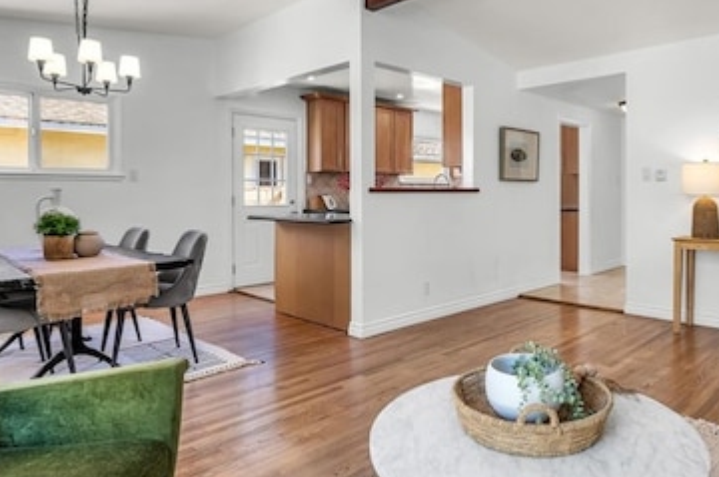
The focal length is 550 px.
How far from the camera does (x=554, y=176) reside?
18.9 ft

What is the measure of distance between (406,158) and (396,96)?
2.75 feet

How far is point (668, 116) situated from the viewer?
4144 millimetres

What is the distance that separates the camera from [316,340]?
163 inches

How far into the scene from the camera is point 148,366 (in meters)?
1.68

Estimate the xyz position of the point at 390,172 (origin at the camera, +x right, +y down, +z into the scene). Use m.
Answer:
(0.44, -0.87, 7.14)

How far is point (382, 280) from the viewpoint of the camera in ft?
14.1

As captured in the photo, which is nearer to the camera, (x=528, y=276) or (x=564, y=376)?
(x=564, y=376)

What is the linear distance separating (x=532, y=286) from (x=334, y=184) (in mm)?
2785

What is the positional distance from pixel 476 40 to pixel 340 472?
386cm

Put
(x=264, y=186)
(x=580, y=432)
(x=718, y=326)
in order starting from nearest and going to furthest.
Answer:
(x=580, y=432)
(x=718, y=326)
(x=264, y=186)

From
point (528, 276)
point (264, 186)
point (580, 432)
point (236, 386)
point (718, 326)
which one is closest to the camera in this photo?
point (580, 432)

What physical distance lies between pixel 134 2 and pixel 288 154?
2416mm

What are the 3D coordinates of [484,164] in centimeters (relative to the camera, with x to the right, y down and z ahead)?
(119, -70, 502)

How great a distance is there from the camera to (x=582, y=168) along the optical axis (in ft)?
21.5

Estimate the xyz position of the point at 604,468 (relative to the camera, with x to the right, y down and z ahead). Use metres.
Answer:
(0.58, 0.54, 1.26)

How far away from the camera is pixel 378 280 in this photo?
426 cm

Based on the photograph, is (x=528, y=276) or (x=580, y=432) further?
(x=528, y=276)

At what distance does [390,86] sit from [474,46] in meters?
1.58

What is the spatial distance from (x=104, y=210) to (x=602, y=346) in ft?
14.8

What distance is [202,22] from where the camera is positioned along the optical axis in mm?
5284

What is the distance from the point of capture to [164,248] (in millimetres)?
5951

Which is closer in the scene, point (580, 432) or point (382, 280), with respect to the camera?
point (580, 432)
